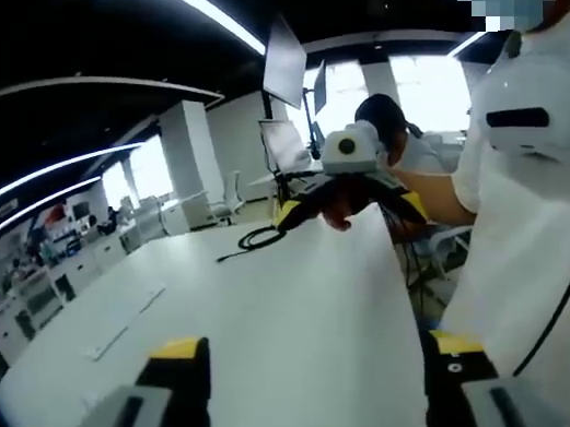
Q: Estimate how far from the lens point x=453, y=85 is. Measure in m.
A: approx. 3.225 metres
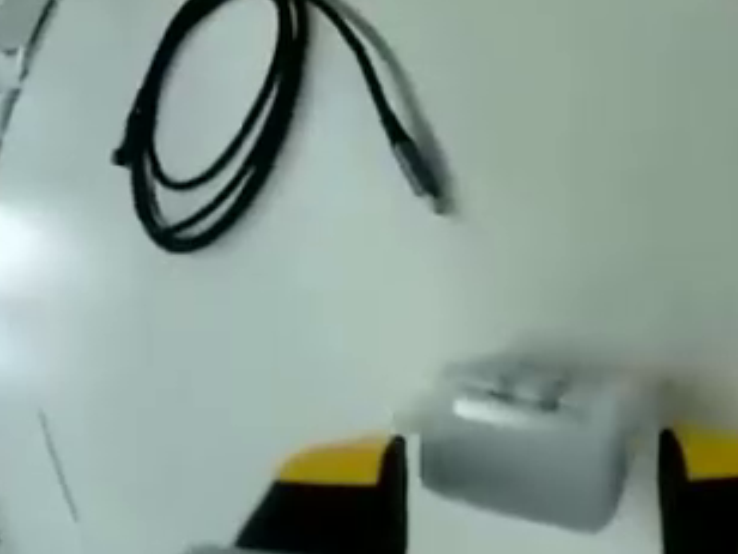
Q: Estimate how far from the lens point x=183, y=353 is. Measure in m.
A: approx. 0.244 metres
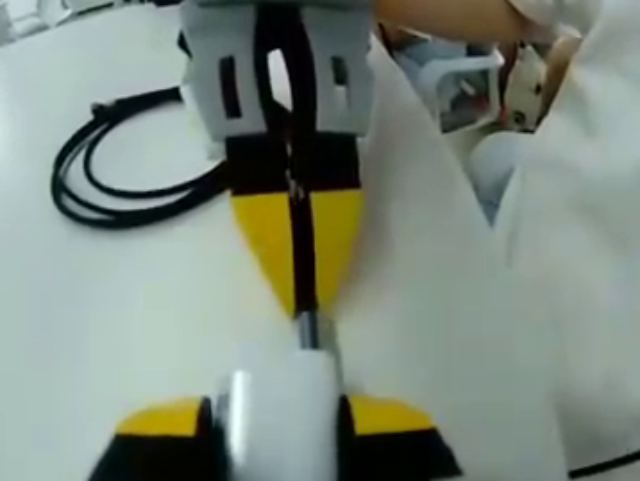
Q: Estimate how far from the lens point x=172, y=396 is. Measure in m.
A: approx. 0.128 metres
